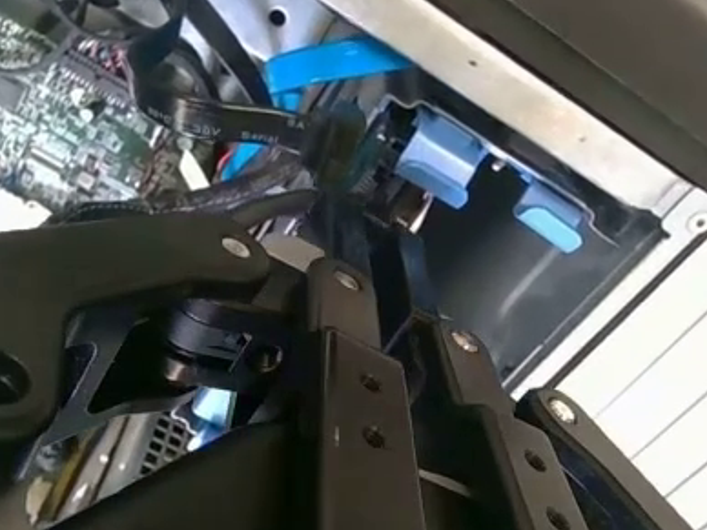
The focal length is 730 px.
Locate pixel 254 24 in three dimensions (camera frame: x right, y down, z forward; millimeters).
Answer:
(-28, -68, 205)

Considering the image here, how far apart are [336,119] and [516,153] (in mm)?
51

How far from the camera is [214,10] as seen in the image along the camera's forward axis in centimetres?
19.5

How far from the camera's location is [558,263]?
0.20m

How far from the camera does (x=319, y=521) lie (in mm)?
71

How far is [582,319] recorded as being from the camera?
0.17 m

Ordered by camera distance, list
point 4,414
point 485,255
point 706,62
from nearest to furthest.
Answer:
point 4,414 → point 706,62 → point 485,255

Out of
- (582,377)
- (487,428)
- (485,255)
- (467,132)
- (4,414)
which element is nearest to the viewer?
(4,414)

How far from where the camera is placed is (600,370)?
15.17 inches

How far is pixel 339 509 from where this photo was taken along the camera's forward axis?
7.3cm

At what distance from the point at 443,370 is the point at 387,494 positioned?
0.04 meters

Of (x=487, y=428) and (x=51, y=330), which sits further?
(x=487, y=428)

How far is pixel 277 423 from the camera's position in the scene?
9.3 cm

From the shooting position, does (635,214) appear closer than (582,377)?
Yes

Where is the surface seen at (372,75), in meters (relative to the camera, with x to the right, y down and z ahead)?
(0.004, -0.042, 0.161)

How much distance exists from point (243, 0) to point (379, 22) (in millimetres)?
80

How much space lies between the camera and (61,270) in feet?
0.29

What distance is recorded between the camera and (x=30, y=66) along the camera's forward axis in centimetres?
28.7

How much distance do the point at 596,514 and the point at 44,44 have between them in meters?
0.27

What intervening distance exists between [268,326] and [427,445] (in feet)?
0.10

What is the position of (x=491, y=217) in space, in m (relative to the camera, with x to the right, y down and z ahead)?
(0.045, -0.016, 0.239)

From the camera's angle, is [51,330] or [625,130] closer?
[51,330]

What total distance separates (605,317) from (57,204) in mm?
248
